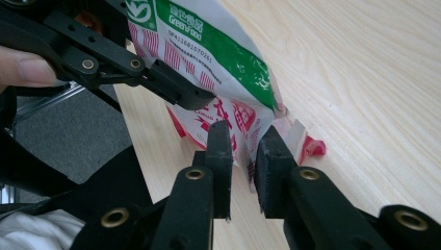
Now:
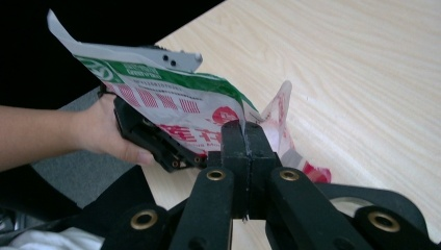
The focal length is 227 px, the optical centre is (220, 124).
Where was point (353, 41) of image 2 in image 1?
[390, 41]
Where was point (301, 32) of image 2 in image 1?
[331, 21]
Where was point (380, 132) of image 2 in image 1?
[407, 158]
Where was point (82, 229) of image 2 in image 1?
[70, 213]
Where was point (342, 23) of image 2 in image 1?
[381, 16]
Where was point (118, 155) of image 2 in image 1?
moved
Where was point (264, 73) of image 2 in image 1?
[284, 67]
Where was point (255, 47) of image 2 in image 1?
[276, 32]
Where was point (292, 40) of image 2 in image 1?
[320, 29]
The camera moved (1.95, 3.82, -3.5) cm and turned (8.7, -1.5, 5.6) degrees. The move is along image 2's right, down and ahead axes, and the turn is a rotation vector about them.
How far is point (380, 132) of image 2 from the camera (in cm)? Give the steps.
Match in image 1: (407, 158)
Lens distortion: small
With the camera's turn undone = (407, 158) rotated by (-8.7, 1.5, -5.6) degrees = (427, 175)
Disparity in x = 427 - 380 = 47 px
Pixels from centre = 427 - 220 = 207 px
Depth = (focal length · move right - pixels from centre · move ahead) / disparity = (227 · 1.95 - 207 · (-3.5)) / 47 = (442.65 - (-724.5)) / 47 = 1167.15 / 47 = 24.8 cm
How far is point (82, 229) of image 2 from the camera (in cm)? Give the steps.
Match in image 1: (70, 213)
Lens distortion: small
With the camera's turn undone = (70, 213) rotated by (-8.7, 1.5, -5.6) degrees = (78, 269)
Disparity in y = 269 - 229 = 40 px
Pixels from centre = 269 - 124 = 145 px
Depth = (focal length · move down - pixels from centre · move ahead) / disparity = (227 · 3.82 - 145 · (-3.5)) / 40 = (867.14 - (-507.5)) / 40 = 1374.64 / 40 = 34.4 cm
